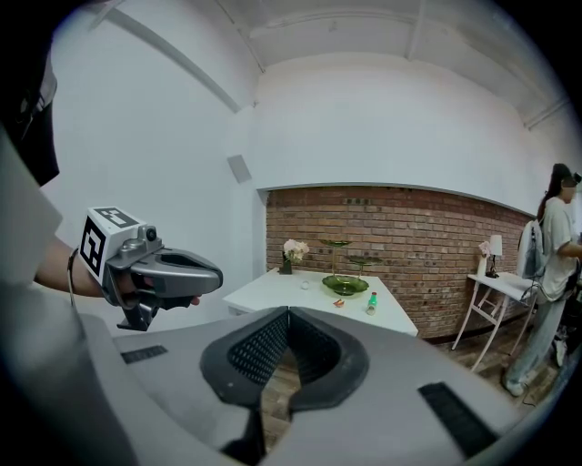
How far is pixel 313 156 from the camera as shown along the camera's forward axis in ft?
3.098

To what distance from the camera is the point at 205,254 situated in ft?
2.670

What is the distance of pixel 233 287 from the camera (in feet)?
3.487

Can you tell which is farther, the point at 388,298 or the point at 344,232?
the point at 344,232

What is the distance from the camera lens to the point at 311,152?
94.5 cm

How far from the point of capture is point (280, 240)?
1223 mm

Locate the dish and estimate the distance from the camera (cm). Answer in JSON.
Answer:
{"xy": [346, 285], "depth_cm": 72.3}

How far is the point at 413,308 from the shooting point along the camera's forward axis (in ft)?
2.911

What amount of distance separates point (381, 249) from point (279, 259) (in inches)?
33.94

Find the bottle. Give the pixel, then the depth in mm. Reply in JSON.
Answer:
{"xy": [372, 302], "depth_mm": 463}

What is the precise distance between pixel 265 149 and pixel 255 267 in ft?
3.294

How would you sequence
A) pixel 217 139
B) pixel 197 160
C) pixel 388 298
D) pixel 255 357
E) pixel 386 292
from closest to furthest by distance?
pixel 255 357, pixel 388 298, pixel 386 292, pixel 197 160, pixel 217 139

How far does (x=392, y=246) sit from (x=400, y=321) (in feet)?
2.331

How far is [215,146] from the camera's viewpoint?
0.818m

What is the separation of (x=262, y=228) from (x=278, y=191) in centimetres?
36.9

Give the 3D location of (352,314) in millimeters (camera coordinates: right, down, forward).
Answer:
(241, 301, 488)

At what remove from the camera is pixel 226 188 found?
3.177ft

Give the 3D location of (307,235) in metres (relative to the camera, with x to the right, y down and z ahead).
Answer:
(0.131, -0.033, 1.147)

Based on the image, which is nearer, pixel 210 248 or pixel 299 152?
pixel 210 248
